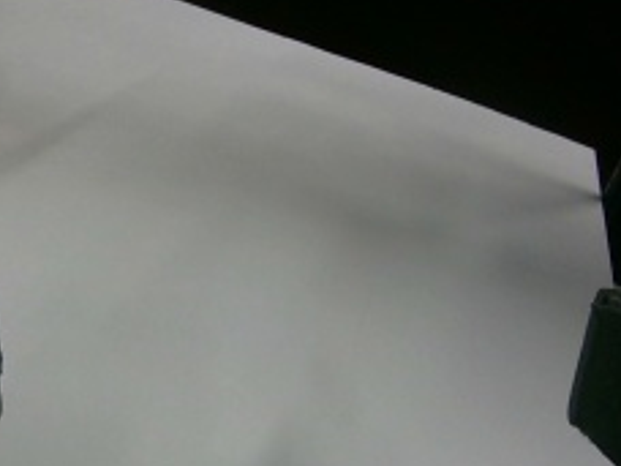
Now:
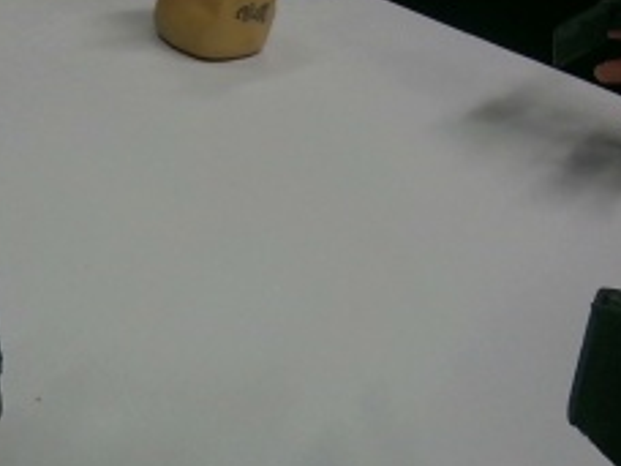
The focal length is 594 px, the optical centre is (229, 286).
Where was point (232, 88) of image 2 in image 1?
out of view
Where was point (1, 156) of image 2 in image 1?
out of view
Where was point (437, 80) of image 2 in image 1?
[245, 122]
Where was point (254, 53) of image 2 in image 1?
out of view
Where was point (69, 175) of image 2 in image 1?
out of view
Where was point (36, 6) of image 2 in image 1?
out of view
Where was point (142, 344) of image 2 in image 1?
out of view
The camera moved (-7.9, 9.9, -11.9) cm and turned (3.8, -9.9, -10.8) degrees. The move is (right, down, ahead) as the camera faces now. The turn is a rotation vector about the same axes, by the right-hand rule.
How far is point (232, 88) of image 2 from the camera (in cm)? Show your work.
In image 1: out of view, so can't triangulate
Estimated depth: about 37.4 cm
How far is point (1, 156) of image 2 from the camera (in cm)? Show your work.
In image 1: out of view, so can't triangulate
Estimated depth: about 26.4 cm
